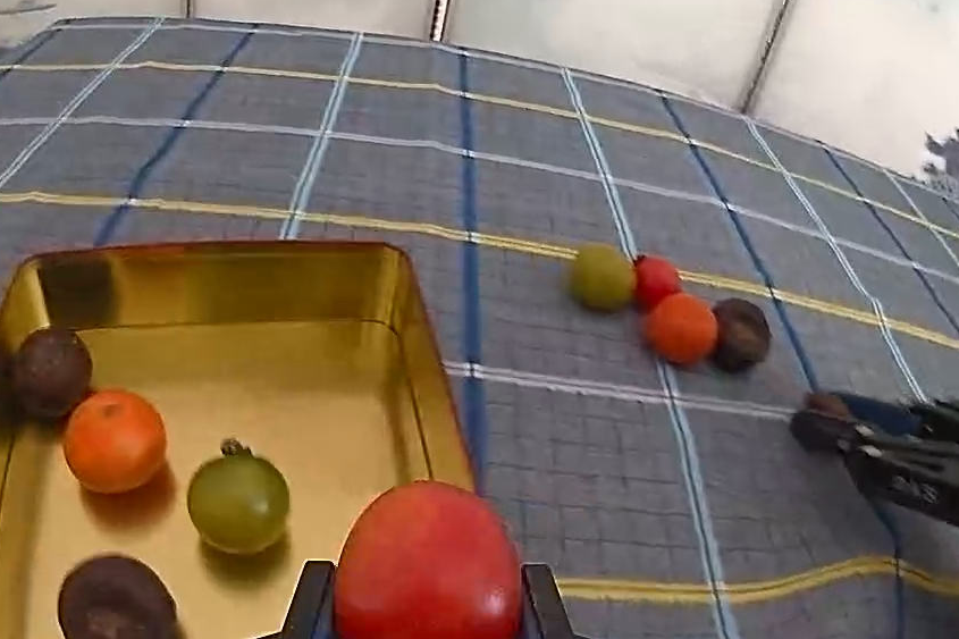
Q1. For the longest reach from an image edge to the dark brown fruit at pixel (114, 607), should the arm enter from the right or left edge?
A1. right

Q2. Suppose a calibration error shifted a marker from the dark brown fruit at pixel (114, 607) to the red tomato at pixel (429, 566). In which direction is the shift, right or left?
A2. right

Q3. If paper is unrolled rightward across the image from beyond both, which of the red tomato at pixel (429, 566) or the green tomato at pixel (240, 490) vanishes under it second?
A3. the red tomato

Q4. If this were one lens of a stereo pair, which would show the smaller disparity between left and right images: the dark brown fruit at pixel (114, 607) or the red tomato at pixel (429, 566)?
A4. the dark brown fruit

